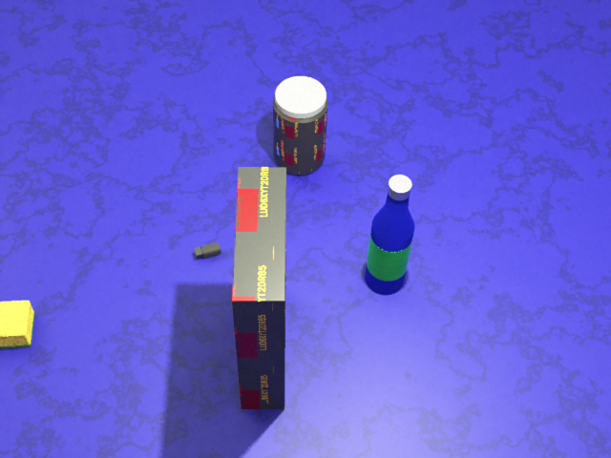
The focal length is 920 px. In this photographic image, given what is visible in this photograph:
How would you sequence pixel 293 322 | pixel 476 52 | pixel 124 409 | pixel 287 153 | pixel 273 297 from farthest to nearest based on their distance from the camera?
pixel 476 52 → pixel 287 153 → pixel 293 322 → pixel 124 409 → pixel 273 297

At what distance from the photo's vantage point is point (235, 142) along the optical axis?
154.9 cm

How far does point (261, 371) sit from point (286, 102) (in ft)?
1.43

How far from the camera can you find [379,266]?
4.342 feet

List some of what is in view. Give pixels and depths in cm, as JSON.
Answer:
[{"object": "plug", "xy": [207, 250], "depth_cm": 140.0}, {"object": "bottle", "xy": [390, 239], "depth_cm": 126.5}]

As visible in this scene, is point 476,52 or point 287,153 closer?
point 287,153

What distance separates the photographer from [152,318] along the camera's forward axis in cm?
134.9

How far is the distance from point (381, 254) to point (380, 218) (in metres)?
0.06

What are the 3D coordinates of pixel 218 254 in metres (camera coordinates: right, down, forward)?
(-0.134, 0.039, 1.411)

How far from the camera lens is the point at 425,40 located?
1.70 m

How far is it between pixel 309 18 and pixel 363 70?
16.4cm

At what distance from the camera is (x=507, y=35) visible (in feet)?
5.62

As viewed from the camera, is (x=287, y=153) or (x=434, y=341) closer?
(x=434, y=341)

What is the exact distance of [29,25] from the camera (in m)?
1.71

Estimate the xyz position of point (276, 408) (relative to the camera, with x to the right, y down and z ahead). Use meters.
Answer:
(-0.040, 0.247, 1.267)

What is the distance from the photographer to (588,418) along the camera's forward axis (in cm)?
127.1

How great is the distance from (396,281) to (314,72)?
479 millimetres

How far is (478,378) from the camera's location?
130.3 centimetres
